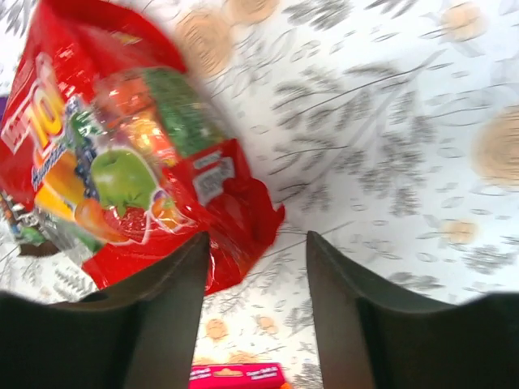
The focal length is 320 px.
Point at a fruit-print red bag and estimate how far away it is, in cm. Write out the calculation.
Location: (112, 147)
Opposite edges: (23, 52), (244, 276)
Span in pixels = √((244 − 23)² + (276 − 52)²) = 315 px
Physical span ≈ 16.5 cm
Distance from the camera = focal length × physical span ÷ span in pixels = 320 × 16.5 ÷ 315 = 16.8 cm
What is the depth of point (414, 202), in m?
0.181
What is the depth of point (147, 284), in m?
0.084
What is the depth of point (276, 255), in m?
0.219
